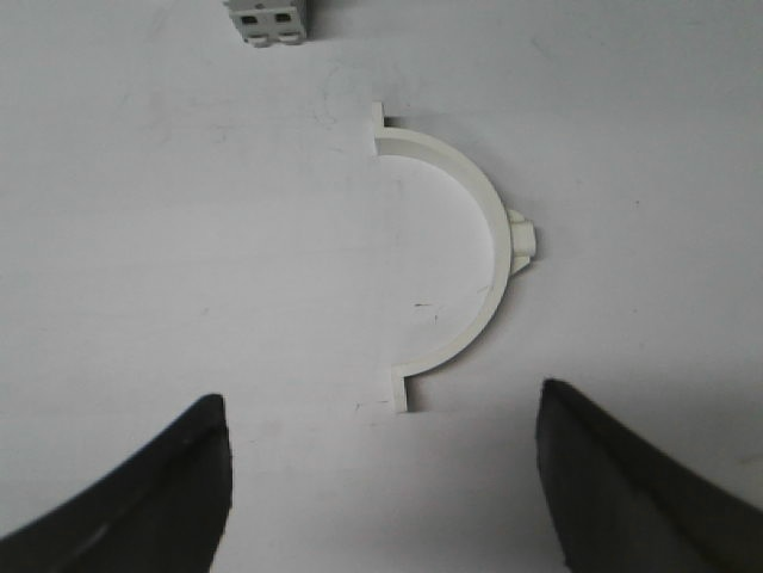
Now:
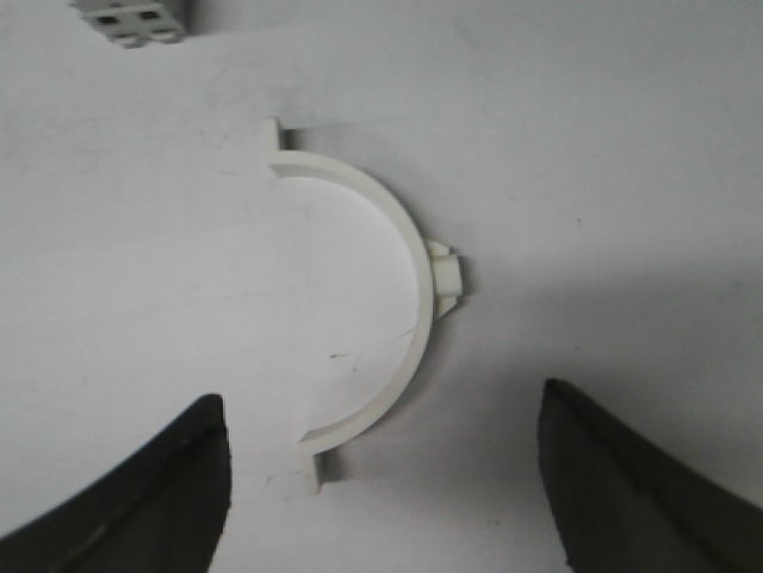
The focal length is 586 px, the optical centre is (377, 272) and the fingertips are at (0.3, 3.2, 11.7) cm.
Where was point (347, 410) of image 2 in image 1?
[430, 348]
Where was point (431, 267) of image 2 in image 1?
[510, 229]
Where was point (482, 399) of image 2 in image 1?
[548, 348]
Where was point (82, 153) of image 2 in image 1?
[215, 127]
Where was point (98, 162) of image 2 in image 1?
[226, 136]
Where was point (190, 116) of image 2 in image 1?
[305, 102]
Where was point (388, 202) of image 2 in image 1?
[474, 175]
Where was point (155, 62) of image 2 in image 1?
[279, 59]
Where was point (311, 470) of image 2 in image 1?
[401, 391]
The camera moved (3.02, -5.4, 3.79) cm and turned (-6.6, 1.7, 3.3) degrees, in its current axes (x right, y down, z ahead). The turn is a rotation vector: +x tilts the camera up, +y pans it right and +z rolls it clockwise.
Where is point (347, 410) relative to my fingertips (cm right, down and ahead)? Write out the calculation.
Same point in image 1: (430, 348)
Lens distortion: small
With the camera's turn undone = (430, 348) rotated by (6.6, -1.7, -3.3) degrees = (414, 277)
Shift in y = 277 - 410 = -133 px
Pixels from centre = 277 - 272 = 5 px
Depth = (focal length * move down - pixels from centre * move ahead) / shift = (586 * (-5.4) - 5 * 3.79) / (-133) = (-3164.4 - 18.95) / (-133) = -3183.35 / (-133) = 23.9 cm
Right of the camera = (x - centre x) * depth / focal length = (347 - 377) * 23.9 / 586 = -1.2 cm
Down from the camera = (y - centre y) * depth / focal length = (410 - 272) * 23.9 / 586 = 5.6 cm
From the fingertips = (right, down, depth) - fingertips = (-1.2, 5.6, 23.9) - (0.3, 3.2, 11.7) = (-1.5, 2.4, 12.2) cm
Between the fingers? no
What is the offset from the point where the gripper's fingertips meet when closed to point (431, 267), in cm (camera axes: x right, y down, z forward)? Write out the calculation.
Same point in image 1: (510, 229)
Lens distortion: small
With the camera's turn undone = (510, 229) rotated by (6.6, -1.7, -3.3) degrees = (489, 154)
Shift in y = 154 - 267 = -113 px
Pixels from centre = 154 - 272 = -118 px
Depth = (focal length * move down - pixels from centre * move ahead) / shift = (586 * (-5.4) - (-118) * 3.79) / (-113) = (-3164.4 - (-447.22)) / (-113) = -2717.18 / (-113) = 24.0 cm
Right of the camera = (x - centre x) * depth / focal length = (431 - 377) * 24.0 / 586 = 2.2 cm
Down from the camera = (y - centre y) * depth / focal length = (267 - 272) * 24.0 / 586 = -0.2 cm
From the fingertips = (right, down, depth) - fingertips = (2.2, -0.2, 24.0) - (0.3, 3.2, 11.7) = (1.9, -3.4, 12.3) cm
Between the fingers? no
